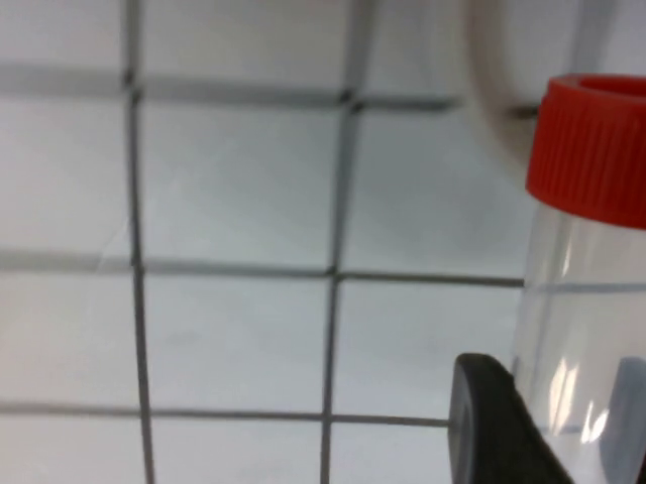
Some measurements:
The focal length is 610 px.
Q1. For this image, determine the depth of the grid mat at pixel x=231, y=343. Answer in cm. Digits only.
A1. 15

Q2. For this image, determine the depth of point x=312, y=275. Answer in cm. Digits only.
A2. 15

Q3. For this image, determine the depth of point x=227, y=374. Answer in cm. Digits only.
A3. 15

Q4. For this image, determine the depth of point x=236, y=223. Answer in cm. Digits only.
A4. 14

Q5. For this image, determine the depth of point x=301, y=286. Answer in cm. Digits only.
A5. 15

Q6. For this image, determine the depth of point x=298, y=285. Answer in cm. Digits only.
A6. 15

